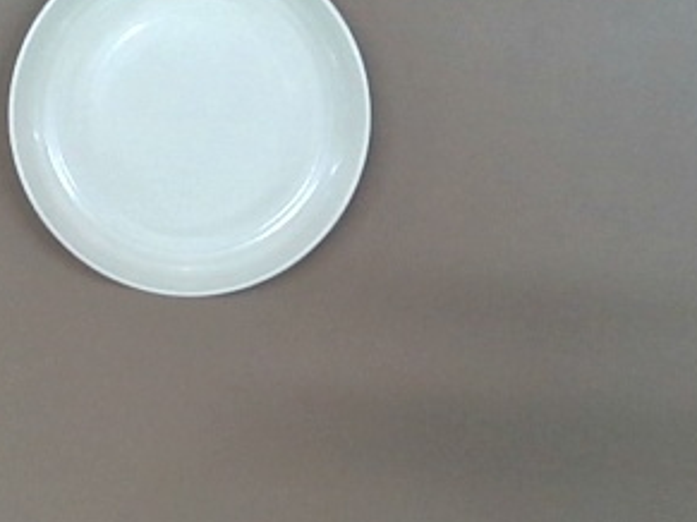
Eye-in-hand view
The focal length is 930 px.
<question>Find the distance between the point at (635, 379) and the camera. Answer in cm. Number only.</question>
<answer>60.7</answer>
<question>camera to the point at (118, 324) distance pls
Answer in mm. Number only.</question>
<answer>544</answer>
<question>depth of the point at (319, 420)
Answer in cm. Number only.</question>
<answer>57.9</answer>
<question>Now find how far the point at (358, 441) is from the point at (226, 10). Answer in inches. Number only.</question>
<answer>10.7</answer>
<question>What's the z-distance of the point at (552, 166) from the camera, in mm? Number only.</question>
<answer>566</answer>
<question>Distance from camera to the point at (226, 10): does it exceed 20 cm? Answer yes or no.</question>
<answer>yes</answer>
